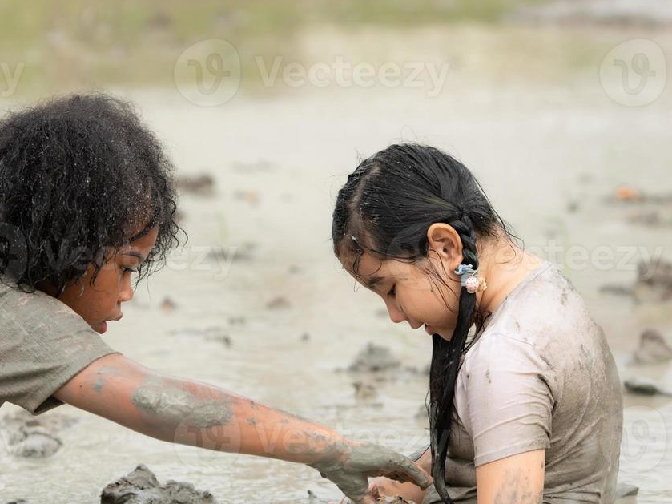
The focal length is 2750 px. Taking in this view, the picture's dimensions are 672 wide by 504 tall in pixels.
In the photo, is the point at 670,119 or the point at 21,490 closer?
the point at 21,490

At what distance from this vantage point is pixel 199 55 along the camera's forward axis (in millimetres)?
24121

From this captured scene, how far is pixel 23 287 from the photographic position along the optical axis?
19.2 feet

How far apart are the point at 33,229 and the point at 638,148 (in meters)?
11.9

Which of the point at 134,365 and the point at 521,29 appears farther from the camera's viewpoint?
the point at 521,29

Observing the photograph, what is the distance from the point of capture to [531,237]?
13.3 m

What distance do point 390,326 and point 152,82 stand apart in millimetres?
10762

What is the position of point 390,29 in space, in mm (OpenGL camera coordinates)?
(547, 2238, -27675)

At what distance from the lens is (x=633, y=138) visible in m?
18.2

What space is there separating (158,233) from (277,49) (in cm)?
1863

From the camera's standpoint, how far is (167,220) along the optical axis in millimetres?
6329

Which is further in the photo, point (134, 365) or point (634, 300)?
point (634, 300)

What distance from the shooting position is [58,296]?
20.0ft

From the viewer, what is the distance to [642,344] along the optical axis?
391 inches

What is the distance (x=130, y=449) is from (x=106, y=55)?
15448mm

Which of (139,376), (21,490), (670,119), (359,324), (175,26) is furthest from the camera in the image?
(175,26)

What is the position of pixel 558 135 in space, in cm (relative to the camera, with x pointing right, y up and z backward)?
(147, 77, -1826)

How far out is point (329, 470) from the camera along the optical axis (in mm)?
6040

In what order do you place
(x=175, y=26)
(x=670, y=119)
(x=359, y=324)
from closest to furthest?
(x=359, y=324) < (x=670, y=119) < (x=175, y=26)

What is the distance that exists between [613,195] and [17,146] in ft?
30.3

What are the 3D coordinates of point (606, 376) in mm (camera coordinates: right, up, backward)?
(622, -287, -6329)

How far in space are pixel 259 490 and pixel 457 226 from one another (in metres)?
1.73

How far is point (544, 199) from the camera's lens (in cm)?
1482
